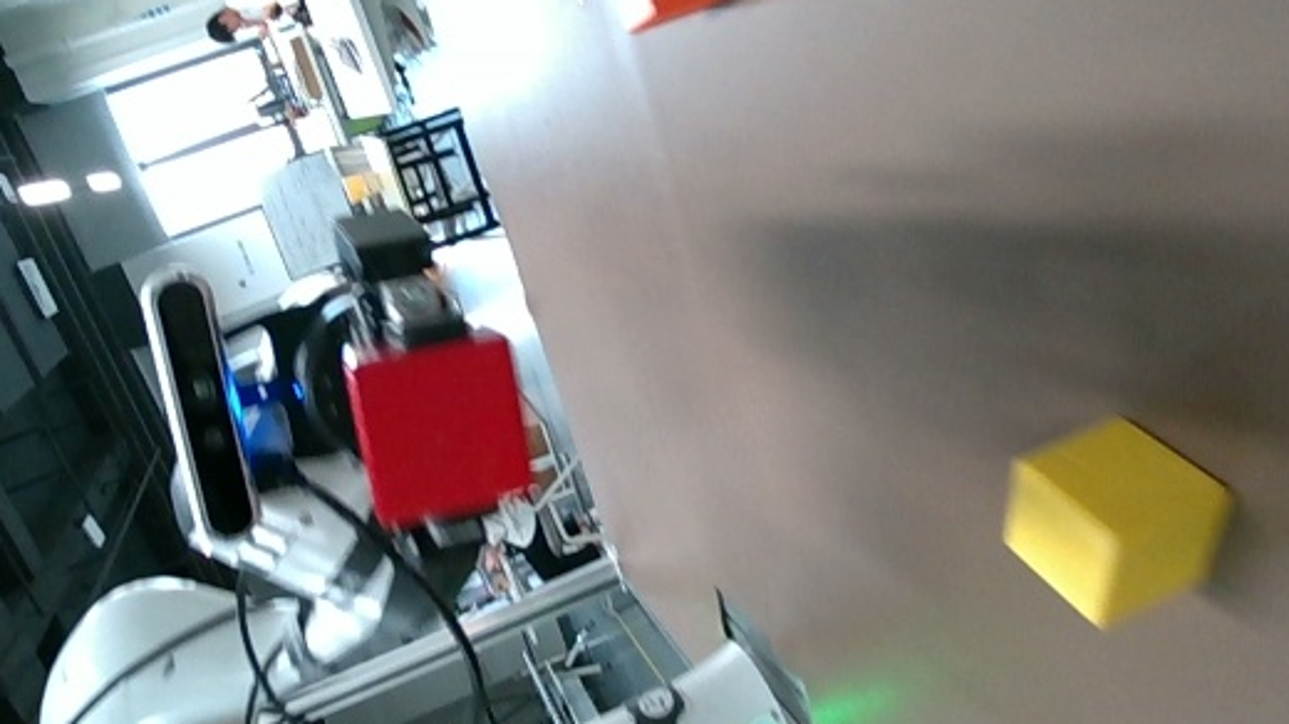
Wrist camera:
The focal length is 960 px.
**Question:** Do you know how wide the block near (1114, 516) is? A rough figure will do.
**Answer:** 0.07 metres

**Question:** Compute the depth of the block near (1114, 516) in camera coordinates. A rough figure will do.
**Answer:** Approximately 0.33 metres.

